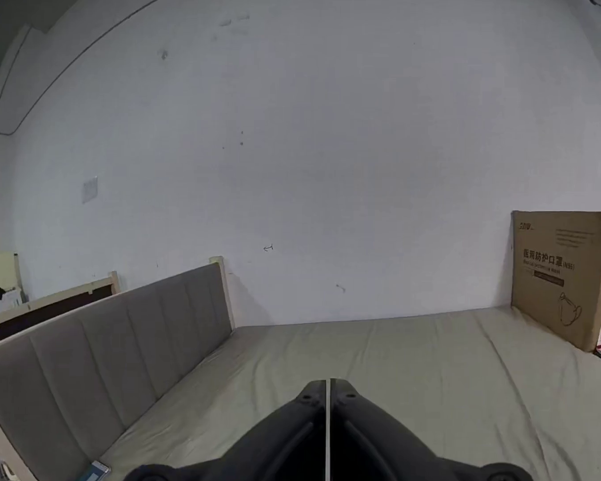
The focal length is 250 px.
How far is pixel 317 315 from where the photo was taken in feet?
3.945

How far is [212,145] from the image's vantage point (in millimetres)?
1258

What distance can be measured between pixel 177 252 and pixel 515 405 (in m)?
1.592

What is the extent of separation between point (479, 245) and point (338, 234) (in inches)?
27.66

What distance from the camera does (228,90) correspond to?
4.015 feet

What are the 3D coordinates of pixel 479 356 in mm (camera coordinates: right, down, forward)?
(584, 365, 622)

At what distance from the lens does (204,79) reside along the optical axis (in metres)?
1.248

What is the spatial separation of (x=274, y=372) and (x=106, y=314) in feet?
1.825

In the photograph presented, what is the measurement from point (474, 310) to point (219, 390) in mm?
1177

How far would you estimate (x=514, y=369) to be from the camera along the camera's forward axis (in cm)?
49.9

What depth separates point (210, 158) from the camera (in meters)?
1.264

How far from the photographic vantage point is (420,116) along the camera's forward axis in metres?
1.046

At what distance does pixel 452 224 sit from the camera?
105.6cm

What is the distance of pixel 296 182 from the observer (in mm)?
1188

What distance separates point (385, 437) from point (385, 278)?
114.7cm

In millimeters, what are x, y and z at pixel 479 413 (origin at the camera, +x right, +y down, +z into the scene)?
(416, 392, 389)

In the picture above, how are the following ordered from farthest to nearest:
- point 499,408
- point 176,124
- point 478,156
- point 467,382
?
point 176,124 > point 478,156 > point 467,382 > point 499,408

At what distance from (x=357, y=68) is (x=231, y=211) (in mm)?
972

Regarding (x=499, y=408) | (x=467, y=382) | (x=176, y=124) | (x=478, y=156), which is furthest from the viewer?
(x=176, y=124)

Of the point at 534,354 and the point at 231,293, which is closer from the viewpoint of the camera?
the point at 534,354

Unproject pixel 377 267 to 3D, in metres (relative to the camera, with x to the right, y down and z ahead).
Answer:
(0.360, 0.123, 1.136)

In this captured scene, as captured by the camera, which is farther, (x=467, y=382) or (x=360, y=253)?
(x=360, y=253)

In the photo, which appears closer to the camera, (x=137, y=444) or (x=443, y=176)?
(x=137, y=444)
